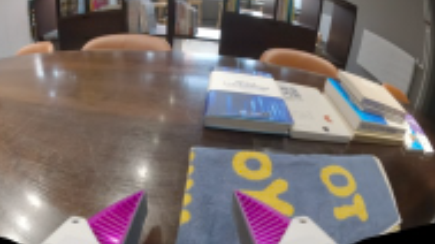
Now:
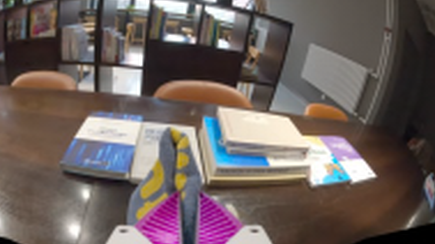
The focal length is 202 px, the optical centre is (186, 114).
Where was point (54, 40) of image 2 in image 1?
[119, 12]
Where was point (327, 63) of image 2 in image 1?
[380, 50]
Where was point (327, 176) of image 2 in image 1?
[412, 143]
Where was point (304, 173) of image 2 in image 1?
[402, 137]
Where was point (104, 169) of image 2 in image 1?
[269, 120]
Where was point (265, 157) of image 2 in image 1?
[383, 118]
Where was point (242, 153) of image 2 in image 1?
[371, 111]
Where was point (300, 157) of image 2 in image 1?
[400, 122]
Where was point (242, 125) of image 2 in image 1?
[364, 87]
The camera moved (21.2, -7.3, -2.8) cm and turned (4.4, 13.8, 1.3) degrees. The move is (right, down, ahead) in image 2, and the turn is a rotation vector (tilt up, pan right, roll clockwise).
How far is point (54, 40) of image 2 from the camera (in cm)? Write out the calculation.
In image 1: (119, 12)
Lens distortion: too large to triangulate
Depth by eye ~ 129.4 cm
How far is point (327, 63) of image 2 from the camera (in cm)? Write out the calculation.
In image 1: (380, 50)
Lens distortion: too large to triangulate
Depth by eye ~ 256.9 cm
